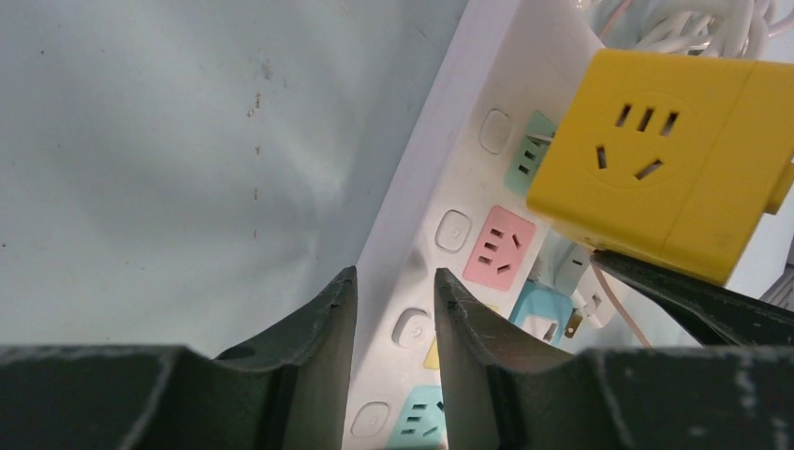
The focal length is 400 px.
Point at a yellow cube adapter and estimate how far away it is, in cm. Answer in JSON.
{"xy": [666, 172], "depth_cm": 11.1}
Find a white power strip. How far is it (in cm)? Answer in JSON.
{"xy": [524, 44], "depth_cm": 14.9}
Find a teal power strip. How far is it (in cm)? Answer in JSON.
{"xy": [420, 427], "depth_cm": 18.0}
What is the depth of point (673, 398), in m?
0.031
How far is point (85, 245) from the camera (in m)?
0.119
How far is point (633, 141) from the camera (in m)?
0.118
